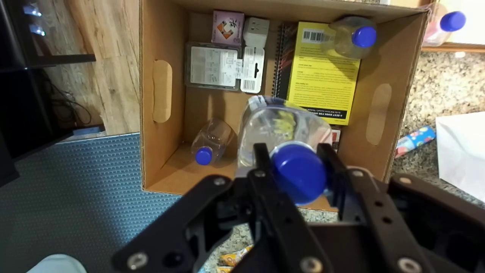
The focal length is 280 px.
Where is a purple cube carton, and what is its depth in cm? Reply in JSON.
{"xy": [228, 23], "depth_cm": 55.6}
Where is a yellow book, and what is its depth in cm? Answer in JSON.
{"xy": [324, 71], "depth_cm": 59.5}
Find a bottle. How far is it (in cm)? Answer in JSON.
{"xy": [214, 135], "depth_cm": 56.5}
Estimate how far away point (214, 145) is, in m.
0.547
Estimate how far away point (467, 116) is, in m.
0.606
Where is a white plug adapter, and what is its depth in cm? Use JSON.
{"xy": [256, 25], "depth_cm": 57.3}
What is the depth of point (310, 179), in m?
0.143
